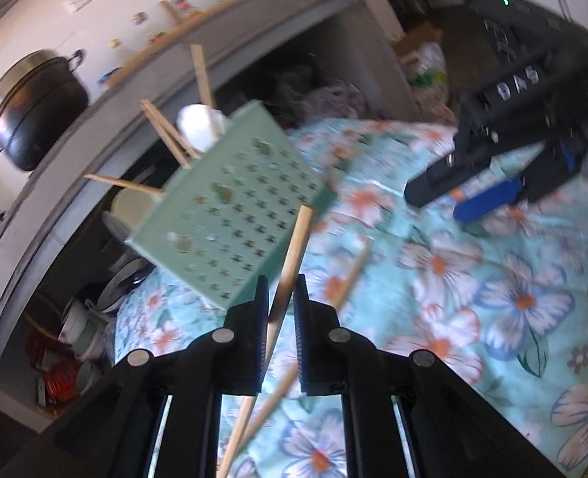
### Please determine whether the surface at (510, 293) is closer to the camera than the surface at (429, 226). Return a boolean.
true

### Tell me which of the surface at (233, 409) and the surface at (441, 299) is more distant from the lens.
the surface at (233, 409)

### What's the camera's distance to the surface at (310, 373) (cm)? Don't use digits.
seven centimetres

